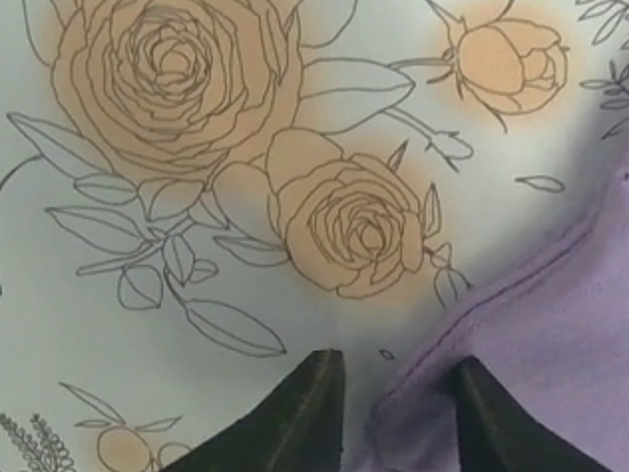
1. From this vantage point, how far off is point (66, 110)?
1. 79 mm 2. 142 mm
2
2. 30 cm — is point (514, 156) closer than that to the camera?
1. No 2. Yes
2
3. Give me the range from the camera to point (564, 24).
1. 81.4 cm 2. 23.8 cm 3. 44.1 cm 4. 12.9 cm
4
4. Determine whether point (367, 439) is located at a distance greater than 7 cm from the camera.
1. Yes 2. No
1
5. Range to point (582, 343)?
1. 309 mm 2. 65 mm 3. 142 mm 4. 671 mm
3
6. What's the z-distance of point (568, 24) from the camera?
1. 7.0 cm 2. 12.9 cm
2
